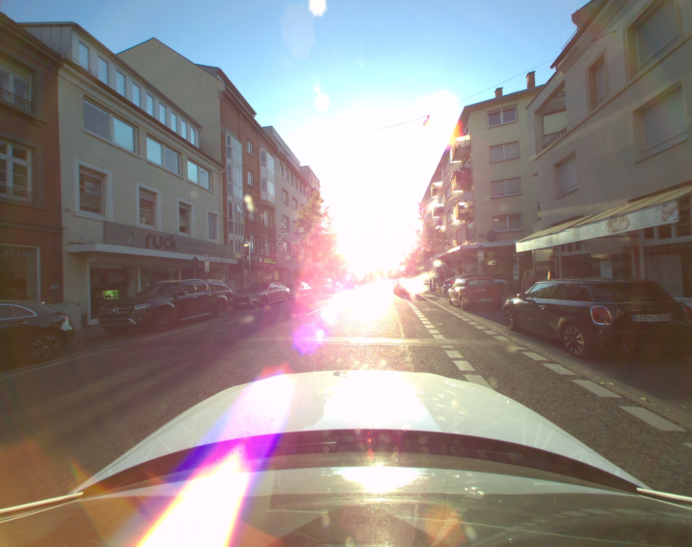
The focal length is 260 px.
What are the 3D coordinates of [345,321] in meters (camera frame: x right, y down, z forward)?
(-0.21, 1.85, 9.76)

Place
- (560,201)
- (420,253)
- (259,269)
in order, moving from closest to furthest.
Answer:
(560,201), (259,269), (420,253)

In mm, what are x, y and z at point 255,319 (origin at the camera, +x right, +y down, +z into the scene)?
(-4345, 2119, 11828)

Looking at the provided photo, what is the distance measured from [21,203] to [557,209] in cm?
2113

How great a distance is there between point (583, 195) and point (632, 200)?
2256mm

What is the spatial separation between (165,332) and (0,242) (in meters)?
5.47

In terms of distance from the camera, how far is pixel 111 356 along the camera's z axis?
6492 millimetres

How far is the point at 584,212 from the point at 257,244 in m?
22.5

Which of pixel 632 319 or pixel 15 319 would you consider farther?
pixel 15 319

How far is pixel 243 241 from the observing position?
2095 centimetres

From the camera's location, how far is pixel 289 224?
106ft

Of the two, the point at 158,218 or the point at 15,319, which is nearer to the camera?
the point at 15,319

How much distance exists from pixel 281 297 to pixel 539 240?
15045mm

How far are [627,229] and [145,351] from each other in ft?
44.0

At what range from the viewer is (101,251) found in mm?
9744

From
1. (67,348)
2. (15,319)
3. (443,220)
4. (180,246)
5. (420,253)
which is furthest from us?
(443,220)

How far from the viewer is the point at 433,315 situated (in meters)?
11.0

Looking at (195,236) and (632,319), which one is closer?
(632,319)

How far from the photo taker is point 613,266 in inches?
365

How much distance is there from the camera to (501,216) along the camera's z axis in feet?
73.2

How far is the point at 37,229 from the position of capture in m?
8.88

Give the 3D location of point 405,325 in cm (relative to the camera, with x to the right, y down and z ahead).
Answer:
(184, 178, 866)

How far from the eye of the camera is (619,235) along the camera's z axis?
752 centimetres
